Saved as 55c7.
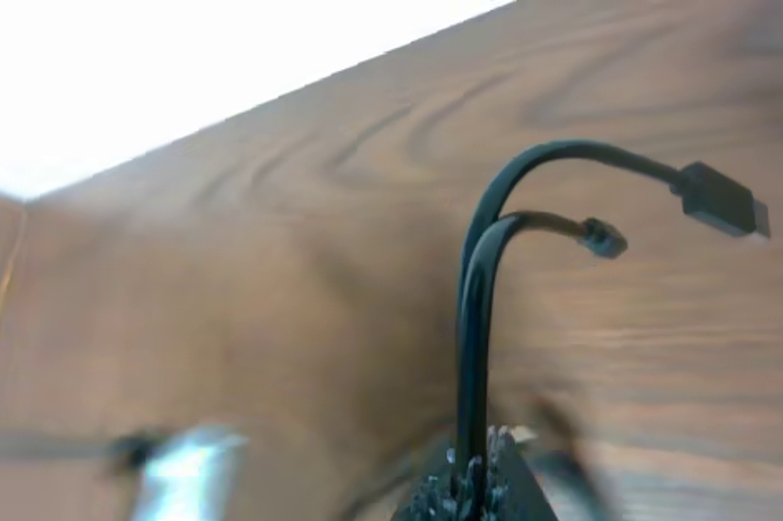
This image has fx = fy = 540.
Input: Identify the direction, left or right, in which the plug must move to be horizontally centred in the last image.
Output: Left.
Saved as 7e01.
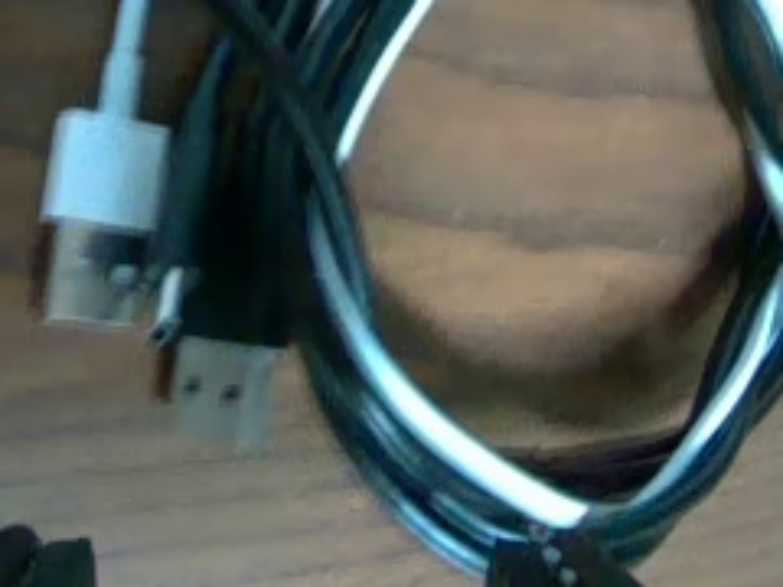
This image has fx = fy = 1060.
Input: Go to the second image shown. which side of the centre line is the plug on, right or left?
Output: Left.
